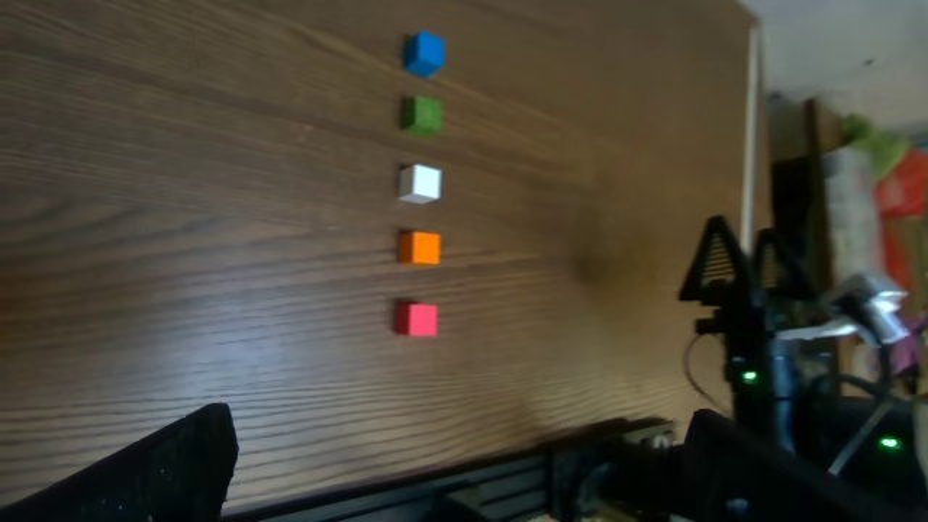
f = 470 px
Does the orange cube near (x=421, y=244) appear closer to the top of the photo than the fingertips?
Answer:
Yes.
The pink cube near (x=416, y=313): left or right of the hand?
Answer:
From what I can see, left.
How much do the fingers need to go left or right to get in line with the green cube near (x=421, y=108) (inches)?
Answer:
2.1 in left or so.
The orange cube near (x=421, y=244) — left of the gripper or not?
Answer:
Yes.
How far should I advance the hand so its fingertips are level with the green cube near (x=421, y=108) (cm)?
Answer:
About 35.9 cm along the axis.
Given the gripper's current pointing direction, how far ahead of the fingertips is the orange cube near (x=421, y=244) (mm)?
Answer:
Around 297 mm forward.
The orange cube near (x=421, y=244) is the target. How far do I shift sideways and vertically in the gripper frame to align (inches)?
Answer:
Shift 1.9 in left and 3.7 in down.
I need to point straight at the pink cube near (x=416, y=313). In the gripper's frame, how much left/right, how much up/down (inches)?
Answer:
Move the gripper 1.9 in left and 5.6 in down.
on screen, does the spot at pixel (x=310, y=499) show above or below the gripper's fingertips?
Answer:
In the photo, the spot at pixel (x=310, y=499) is below the gripper's fingertips.
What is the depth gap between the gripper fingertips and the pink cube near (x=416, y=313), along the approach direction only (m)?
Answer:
0.264 m.
